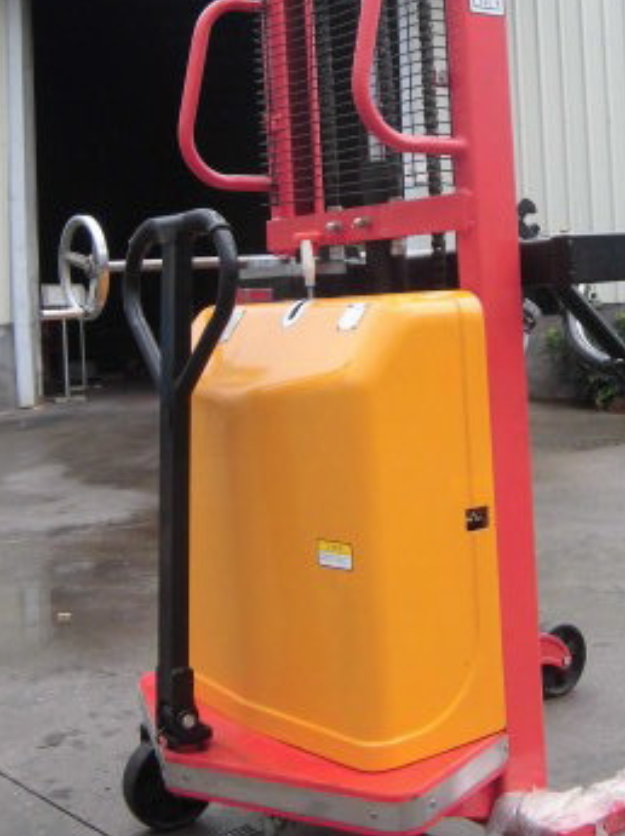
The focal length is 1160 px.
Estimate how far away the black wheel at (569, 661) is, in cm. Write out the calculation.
Endpoints: (563, 624), (563, 697)
True size ≈ 17.4 cm
Apparent size = 697 - 624 = 73 px
Distance from the camera = focal length × true size / apparent size = 1160 × 17.4 / 73 = 276.5 cm
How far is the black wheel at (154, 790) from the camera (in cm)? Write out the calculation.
Endpoints: (129, 755), (194, 825)
True size ≈ 17.4 cm
Apparent size = √((194 - 129)² + (825 - 755)²) = 96 px
Distance from the camera = focal length × true size / apparent size = 1160 × 17.4 / 96 = 210.2 cm
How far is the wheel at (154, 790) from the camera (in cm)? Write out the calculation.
Endpoints: (129, 756), (194, 825)
True size ≈ 17.4 cm
Apparent size = √((194 - 129)² + (825 - 756)²) = 95 px
Distance from the camera = focal length × true size / apparent size = 1160 × 17.4 / 95 = 212.5 cm
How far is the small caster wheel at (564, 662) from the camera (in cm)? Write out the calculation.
Endpoints: (563, 624), (563, 698)
True size ≈ 17.4 cm
Apparent size = 698 - 624 = 74 px
Distance from the camera = focal length × true size / apparent size = 1160 × 17.4 / 74 = 272.8 cm
